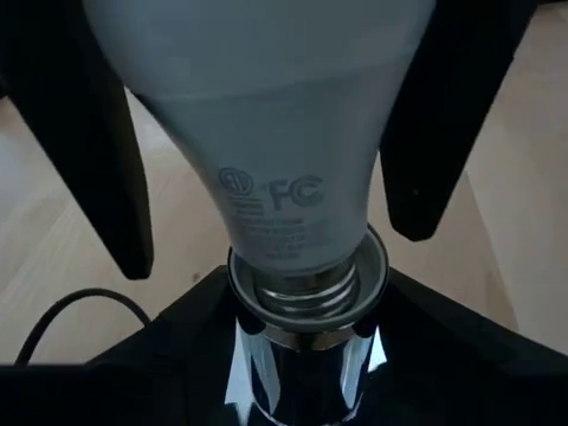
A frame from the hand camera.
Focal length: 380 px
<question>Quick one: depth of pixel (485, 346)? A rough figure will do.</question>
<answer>Roughly 6 cm.</answer>
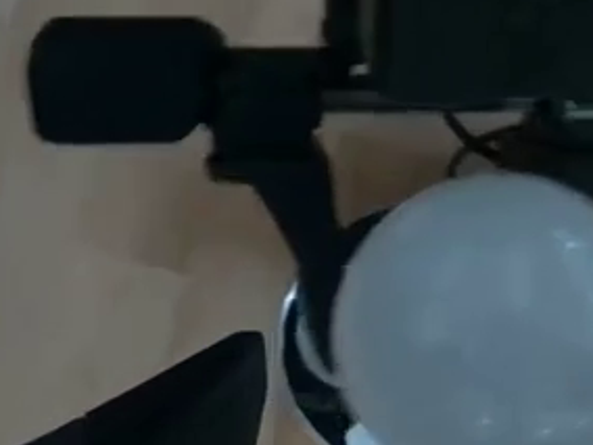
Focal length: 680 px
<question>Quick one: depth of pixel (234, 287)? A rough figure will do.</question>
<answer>Roughly 26 cm.</answer>
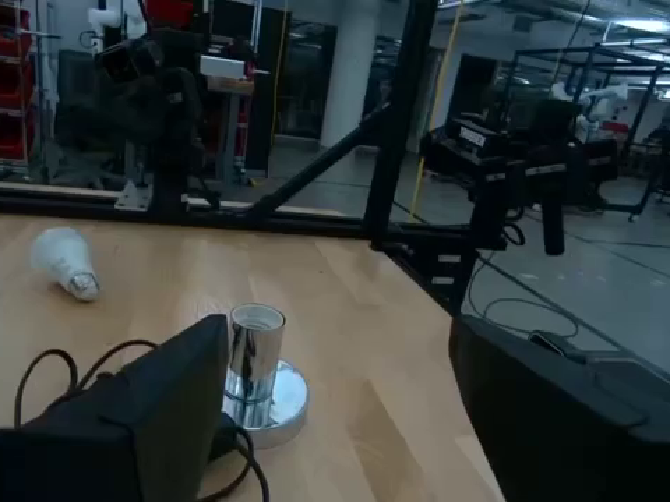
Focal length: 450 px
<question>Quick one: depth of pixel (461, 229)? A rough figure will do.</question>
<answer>Roughly 90 cm.</answer>
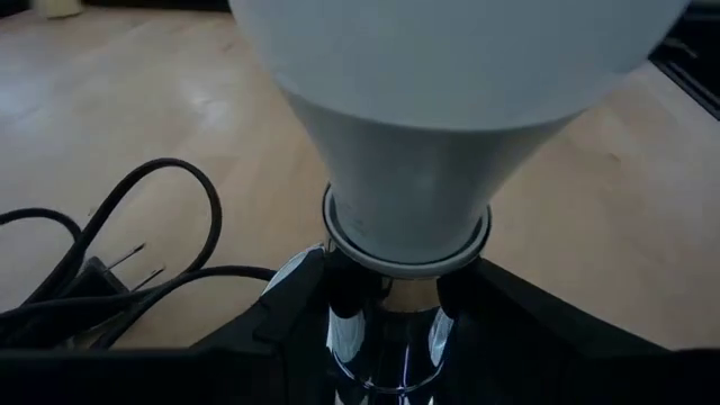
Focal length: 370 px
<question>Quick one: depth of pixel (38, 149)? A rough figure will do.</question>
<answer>Roughly 22 cm.</answer>
